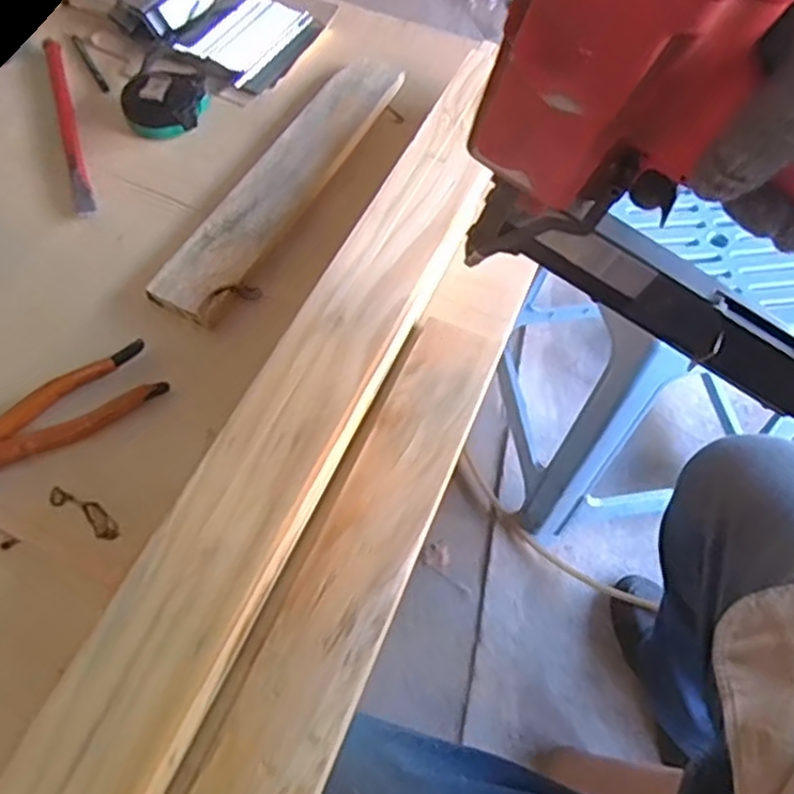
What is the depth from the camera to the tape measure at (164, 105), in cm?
65.8
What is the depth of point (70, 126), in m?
0.647
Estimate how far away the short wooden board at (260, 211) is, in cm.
62.6
